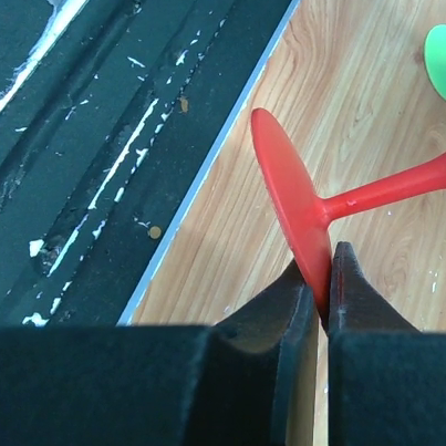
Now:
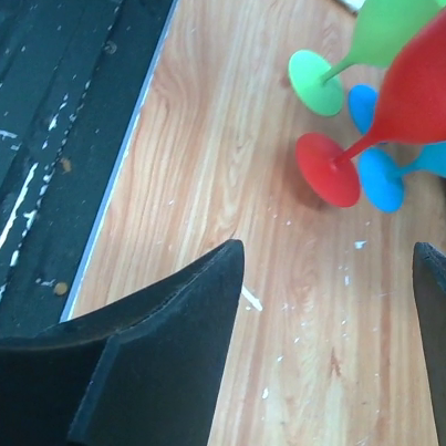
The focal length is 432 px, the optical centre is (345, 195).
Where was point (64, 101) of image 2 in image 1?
[196, 37]
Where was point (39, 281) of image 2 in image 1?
[136, 220]
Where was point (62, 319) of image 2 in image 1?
[151, 266]
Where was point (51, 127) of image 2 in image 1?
[178, 63]
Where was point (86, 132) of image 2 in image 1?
[210, 73]
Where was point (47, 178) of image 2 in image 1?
[164, 116]
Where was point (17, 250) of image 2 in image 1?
[123, 187]
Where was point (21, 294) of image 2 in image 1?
[118, 230]
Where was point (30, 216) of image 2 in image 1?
[141, 153]
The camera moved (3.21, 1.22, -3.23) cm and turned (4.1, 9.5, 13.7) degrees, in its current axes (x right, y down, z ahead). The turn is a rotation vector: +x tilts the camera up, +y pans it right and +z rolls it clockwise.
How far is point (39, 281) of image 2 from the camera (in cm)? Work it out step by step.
In image 1: (136, 220)
Lens distortion: too large to triangulate
Depth ≈ 23.9 cm
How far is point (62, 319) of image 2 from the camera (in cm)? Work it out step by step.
In image 1: (151, 266)
Lens distortion: small
Corrected for the turn = (151, 266) rotated by (-4.1, -9.5, -13.7) degrees = (83, 365)
Shift in y = 365 - 319 = 46 px
Pixels from centre = 365 - 195 = 170 px
Depth = (focal length × move down - pixels from centre × move ahead) / shift = (432 × 1.22 - 170 × (-3.23)) / 46 = (527.04 - (-549.1)) / 46 = 1076.14 / 46 = 23.4 cm
